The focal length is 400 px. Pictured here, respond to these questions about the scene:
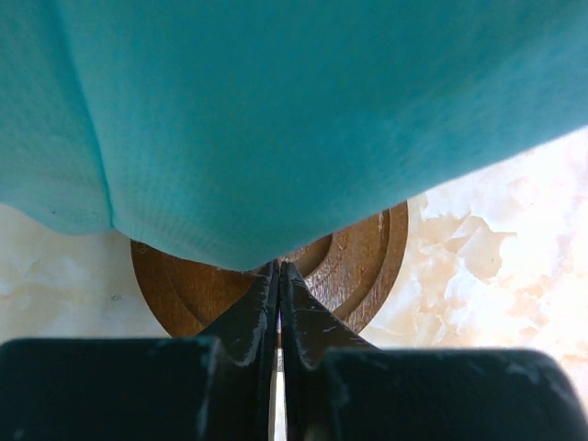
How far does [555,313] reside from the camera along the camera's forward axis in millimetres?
218

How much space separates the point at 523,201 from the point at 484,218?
0.025 m

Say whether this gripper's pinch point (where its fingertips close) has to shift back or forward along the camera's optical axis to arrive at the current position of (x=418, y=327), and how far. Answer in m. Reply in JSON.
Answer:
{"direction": "forward", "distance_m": 0.038}

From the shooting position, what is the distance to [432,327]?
0.190m

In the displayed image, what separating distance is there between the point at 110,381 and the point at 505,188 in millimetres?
200

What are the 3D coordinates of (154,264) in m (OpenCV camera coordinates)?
(-0.050, 0.016, 0.140)

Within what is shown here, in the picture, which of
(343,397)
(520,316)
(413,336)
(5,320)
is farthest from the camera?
(520,316)

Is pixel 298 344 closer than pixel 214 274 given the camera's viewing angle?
Yes

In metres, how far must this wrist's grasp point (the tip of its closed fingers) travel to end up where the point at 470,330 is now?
0.111

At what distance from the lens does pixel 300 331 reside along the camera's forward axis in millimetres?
84

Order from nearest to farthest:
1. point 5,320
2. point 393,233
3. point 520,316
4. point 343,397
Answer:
point 343,397
point 5,320
point 393,233
point 520,316

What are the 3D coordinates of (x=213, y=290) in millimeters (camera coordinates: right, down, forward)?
(-31, 27, 151)

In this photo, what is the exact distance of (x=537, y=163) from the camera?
0.647ft

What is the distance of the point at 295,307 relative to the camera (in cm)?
9.9

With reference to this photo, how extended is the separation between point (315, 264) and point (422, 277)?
0.059 metres

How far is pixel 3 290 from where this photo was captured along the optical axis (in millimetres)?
126

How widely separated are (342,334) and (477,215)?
133mm

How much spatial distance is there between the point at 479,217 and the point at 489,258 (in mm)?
22

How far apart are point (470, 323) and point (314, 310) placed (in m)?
0.133

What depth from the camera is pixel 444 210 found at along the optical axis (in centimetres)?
18.2

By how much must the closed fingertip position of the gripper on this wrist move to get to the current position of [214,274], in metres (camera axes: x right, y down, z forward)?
(-0.025, 0.001, 0.002)

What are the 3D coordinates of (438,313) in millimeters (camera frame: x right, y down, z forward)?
(68, 44, 190)

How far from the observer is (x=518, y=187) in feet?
0.640

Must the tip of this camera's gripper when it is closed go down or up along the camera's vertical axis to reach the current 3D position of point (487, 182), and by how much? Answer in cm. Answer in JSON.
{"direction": "up", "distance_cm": 3.7}

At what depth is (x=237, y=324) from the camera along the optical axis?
0.286ft

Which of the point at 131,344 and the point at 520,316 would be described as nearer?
the point at 131,344

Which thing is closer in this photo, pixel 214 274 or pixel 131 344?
pixel 131 344
